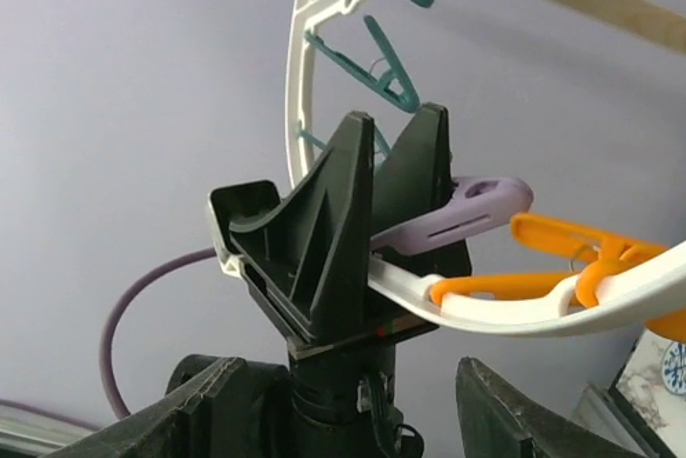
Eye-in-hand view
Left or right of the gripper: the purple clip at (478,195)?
Right.

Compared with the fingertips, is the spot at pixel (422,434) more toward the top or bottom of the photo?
Bottom.

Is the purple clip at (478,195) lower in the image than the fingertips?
No.

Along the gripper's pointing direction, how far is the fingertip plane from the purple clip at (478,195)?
7.5 cm.

